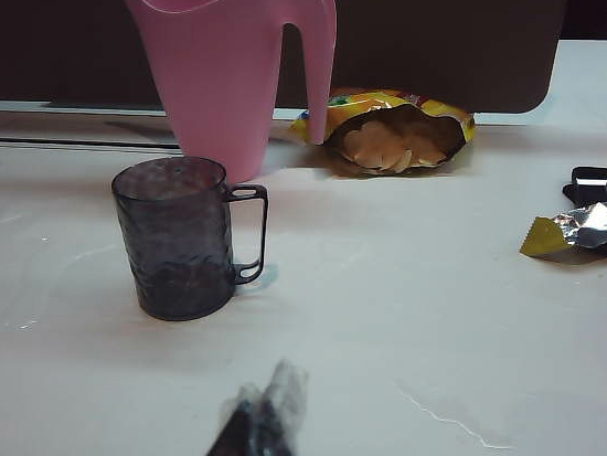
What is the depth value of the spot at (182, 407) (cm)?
Its depth is about 30cm.
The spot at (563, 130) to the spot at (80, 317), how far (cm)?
Somewhere around 66cm.
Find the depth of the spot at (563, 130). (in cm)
Somewhere near 70cm.
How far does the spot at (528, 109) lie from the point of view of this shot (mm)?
It's roughly 695mm from the lens.
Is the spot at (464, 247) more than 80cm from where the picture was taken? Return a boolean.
false
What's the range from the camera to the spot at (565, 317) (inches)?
Somewhere near 14in.
